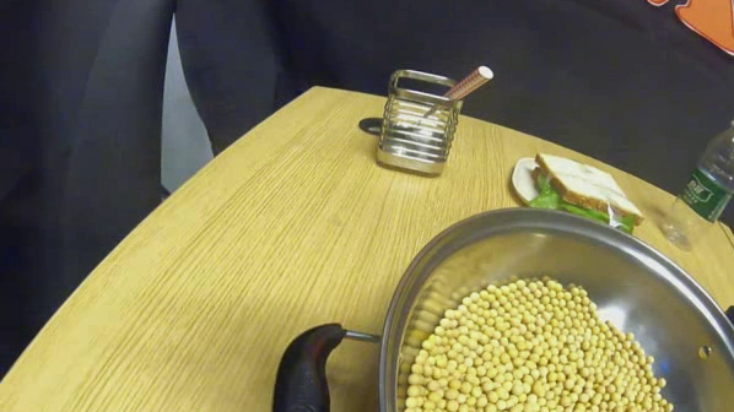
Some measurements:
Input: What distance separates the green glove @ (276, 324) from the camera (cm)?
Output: not in view
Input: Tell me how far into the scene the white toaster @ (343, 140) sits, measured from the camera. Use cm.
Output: not in view
Input: Which object lies further away from the lens, the wooden table @ (142, 381) or the point at (421, 238)?
Output: point at (421, 238)
